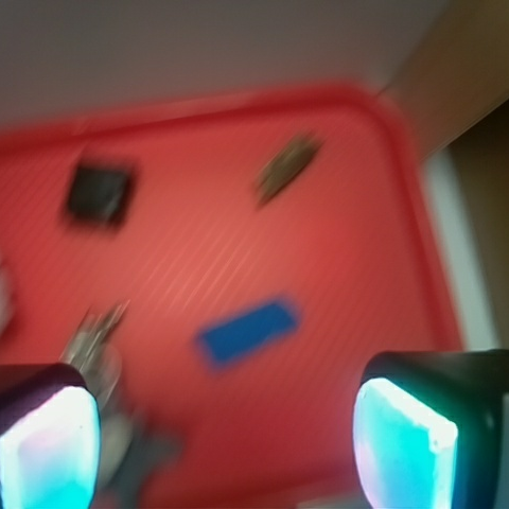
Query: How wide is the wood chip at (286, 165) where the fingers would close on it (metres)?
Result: 0.023 m
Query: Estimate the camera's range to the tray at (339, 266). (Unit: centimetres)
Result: 26.6 cm
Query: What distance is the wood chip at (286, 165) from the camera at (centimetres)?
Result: 27.0 cm
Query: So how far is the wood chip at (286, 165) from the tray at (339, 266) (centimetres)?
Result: 8.8 cm
